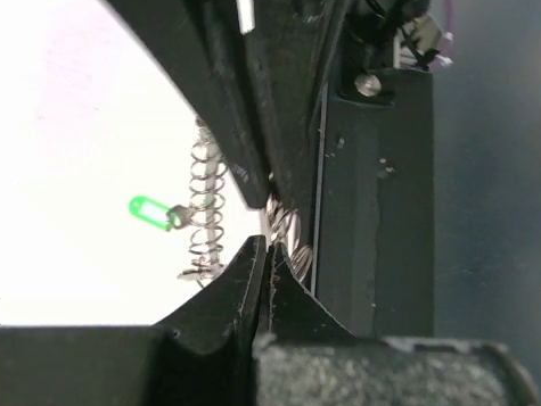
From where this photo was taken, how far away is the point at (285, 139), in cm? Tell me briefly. Along the camera's viewing axis, the point at (285, 139) is 12.7 cm out.
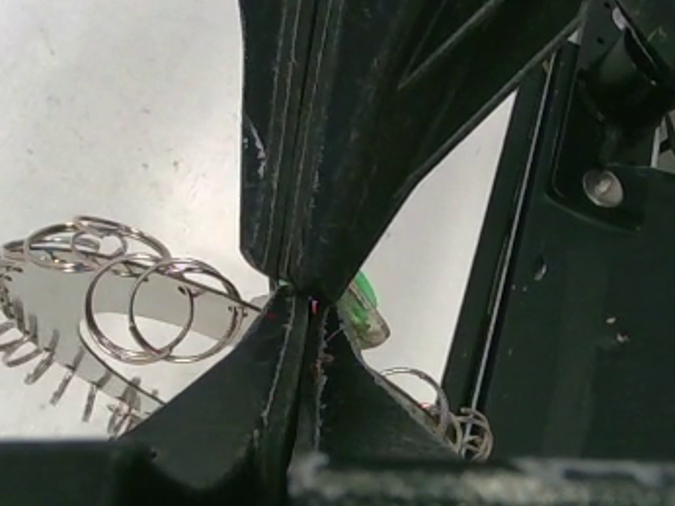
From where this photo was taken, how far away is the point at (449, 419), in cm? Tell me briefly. Along the camera's viewing axis, the point at (449, 419) is 42.4 cm out.
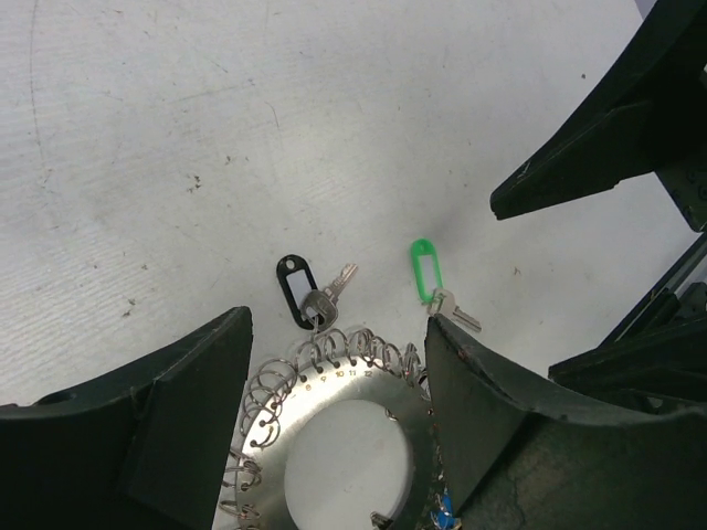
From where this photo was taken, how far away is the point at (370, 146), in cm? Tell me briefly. Along the camera's viewing axis, the point at (370, 146) is 31.7 cm out.
